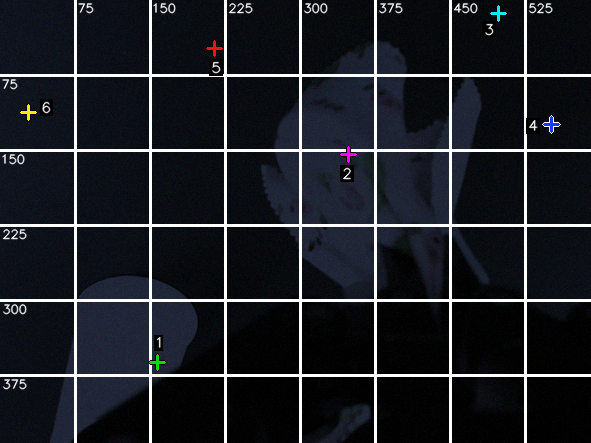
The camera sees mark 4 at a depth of 37 cm.
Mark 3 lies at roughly 33 cm from the camera.
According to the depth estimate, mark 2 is 16 cm from the camera.
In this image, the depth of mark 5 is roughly 34 cm.
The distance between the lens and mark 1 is 44 cm.
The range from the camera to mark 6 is 36 cm.
